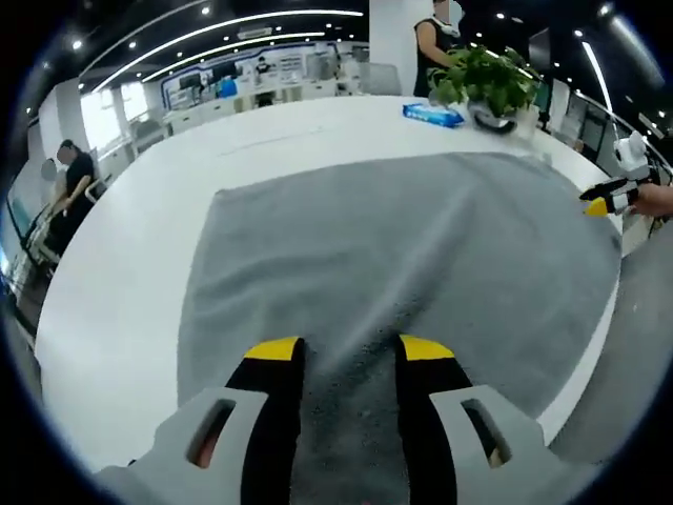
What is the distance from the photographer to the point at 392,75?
186.6 cm

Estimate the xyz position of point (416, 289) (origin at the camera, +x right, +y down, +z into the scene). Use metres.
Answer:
(0.051, 0.032, 0.151)

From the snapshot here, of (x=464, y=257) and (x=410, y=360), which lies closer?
(x=410, y=360)

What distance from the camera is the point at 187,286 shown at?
0.153 m

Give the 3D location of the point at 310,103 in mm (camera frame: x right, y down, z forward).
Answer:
(-139, -575, 770)

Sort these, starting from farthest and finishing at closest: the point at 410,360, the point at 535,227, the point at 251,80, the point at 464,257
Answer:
the point at 251,80 → the point at 535,227 → the point at 464,257 → the point at 410,360

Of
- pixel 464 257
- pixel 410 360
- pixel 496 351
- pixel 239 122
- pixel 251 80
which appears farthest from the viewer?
pixel 251 80

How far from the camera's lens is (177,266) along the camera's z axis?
17.0cm

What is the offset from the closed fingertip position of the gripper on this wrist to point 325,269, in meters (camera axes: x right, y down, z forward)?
(-0.012, -0.032, 0.043)

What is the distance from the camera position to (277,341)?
0.335 feet

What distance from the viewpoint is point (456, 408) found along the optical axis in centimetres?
5.1

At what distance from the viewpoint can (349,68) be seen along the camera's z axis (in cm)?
236.3

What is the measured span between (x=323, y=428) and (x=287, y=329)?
66 millimetres

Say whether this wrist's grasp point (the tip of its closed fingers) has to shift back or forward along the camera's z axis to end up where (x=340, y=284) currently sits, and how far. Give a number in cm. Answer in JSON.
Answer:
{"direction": "forward", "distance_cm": 3.3}

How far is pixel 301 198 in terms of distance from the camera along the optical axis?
240mm

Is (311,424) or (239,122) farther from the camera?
(239,122)

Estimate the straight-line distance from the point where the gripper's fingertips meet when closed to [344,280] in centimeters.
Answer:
4.3

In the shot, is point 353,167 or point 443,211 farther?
point 353,167

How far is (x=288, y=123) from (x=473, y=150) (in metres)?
0.459

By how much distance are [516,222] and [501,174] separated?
0.467 ft

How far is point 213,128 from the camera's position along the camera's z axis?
24.61 inches

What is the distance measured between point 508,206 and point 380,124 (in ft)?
1.228

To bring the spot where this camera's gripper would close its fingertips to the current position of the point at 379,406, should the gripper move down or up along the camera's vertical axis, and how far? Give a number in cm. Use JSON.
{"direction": "down", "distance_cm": 3.6}

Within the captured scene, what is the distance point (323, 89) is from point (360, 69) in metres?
0.513

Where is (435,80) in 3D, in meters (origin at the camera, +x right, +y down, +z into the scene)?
(0.293, -0.529, 0.528)

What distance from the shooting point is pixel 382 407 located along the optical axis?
0.311 ft

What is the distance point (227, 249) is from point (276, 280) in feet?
0.212
